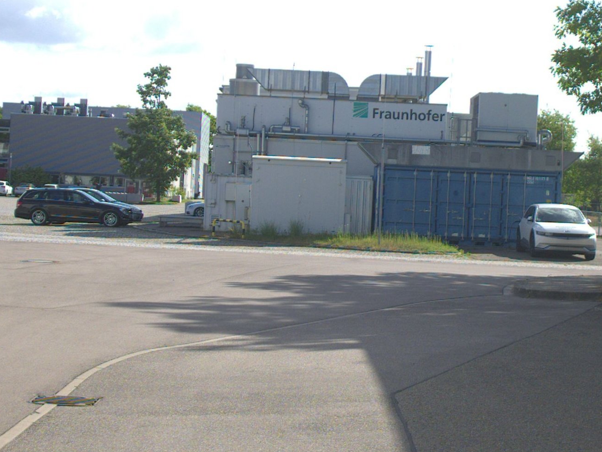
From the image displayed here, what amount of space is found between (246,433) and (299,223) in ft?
136

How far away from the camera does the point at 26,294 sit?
2135cm

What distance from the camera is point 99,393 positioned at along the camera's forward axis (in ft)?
41.2

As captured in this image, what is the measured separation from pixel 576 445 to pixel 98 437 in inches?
121

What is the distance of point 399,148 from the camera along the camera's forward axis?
172ft

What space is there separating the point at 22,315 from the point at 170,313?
2.12 m

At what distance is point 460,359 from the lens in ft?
49.3

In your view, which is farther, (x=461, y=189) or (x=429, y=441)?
(x=461, y=189)

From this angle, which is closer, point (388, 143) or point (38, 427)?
point (38, 427)

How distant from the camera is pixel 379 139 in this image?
5868 centimetres

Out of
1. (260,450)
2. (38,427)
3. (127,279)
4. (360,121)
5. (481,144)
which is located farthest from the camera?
(360,121)

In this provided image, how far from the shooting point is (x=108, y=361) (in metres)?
14.6

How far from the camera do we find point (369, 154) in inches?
2295

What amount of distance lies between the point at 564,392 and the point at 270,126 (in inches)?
1832

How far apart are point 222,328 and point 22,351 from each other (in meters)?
3.75

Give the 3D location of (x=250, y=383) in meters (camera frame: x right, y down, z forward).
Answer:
(-0.42, 1.30, 13.15)

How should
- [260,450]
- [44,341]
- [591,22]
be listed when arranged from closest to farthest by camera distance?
1. [260,450]
2. [44,341]
3. [591,22]

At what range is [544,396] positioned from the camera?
12.3 m

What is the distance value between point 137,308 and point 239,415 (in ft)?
29.1

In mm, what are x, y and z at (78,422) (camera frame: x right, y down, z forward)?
(-1554, 1363, 11056)

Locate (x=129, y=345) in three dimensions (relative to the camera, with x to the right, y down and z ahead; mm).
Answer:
(-1742, 1199, 16010)

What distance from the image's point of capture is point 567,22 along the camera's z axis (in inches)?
1354

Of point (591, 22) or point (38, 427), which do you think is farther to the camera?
point (591, 22)
